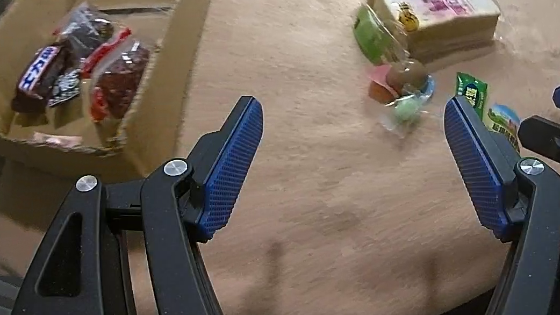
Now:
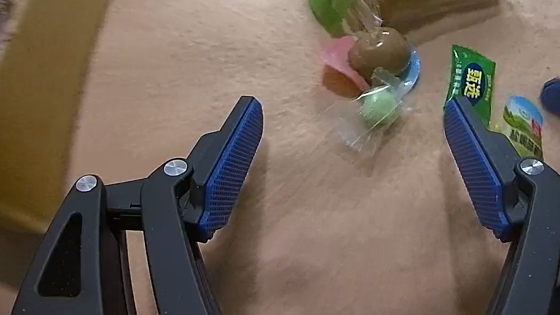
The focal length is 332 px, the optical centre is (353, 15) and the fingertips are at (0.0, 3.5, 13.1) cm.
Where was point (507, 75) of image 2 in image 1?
[496, 93]
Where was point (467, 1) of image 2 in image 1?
[469, 42]
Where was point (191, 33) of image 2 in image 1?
[274, 59]
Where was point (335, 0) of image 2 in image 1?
[377, 40]
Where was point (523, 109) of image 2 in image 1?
[504, 113]
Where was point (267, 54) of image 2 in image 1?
[330, 75]
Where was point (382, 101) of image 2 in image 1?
[409, 104]
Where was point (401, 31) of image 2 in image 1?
[422, 62]
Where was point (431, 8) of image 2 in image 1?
[443, 47]
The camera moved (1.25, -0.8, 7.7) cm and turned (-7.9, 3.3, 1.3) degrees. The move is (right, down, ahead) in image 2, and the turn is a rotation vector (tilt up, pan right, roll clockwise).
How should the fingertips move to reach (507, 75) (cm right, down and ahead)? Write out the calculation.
Same point in image 1: (496, 93)
Lens distortion: too large to triangulate
Depth ≈ 16.5 cm
Right of the camera ≈ 8.4 cm
Down from the camera ≈ 3.3 cm
Offset = (right, down, depth) - fingertips = (8.4, 3.3, 16.5) - (0.0, 3.5, 13.1) = (8.4, -0.2, 3.4) cm
Would the fingertips close on that exact spot? no
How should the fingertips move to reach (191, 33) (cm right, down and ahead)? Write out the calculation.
Same point in image 1: (274, 59)
Lens distortion: too large to triangulate
Depth ≈ 15.9 cm
Right of the camera ≈ -8.5 cm
Down from the camera ≈ 0.9 cm
Offset = (right, down, depth) - fingertips = (-8.5, 0.9, 15.9) - (0.0, 3.5, 13.1) = (-8.5, -2.6, 2.8) cm
Would the fingertips close on that exact spot? no
